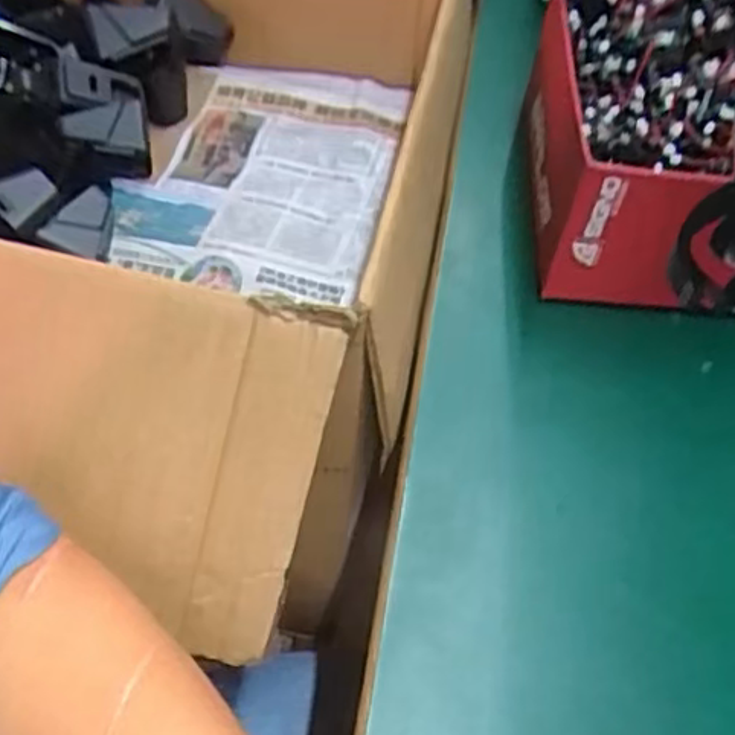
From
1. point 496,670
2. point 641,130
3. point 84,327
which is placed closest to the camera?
point 496,670

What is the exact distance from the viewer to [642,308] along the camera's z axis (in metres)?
0.511

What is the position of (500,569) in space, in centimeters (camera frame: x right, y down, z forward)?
(6.3, 9.7, 41.5)

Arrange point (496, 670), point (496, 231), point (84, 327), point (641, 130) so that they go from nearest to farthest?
point (496, 670) < point (84, 327) < point (641, 130) < point (496, 231)

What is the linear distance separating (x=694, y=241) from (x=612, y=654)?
0.703 feet

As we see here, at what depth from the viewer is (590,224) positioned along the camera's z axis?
473mm

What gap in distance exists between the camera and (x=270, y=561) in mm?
433

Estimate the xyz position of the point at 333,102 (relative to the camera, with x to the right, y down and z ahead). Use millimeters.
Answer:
(-28, -193, 708)

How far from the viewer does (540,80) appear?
585mm

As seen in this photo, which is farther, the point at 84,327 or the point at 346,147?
the point at 346,147

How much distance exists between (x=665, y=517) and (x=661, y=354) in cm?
9.9

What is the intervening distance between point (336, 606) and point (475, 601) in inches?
12.36

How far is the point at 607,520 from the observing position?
1.437 feet

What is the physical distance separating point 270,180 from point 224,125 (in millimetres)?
64

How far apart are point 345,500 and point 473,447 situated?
127 mm

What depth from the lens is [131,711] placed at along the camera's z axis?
0.320 m

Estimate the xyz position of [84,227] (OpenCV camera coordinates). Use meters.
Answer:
(-0.185, -0.087, 0.590)

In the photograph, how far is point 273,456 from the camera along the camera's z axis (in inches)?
16.92

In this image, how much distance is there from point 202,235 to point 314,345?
232 mm

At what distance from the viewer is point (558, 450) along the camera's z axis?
460 millimetres

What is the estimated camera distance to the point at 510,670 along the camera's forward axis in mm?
381

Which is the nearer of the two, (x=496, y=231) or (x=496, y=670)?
(x=496, y=670)
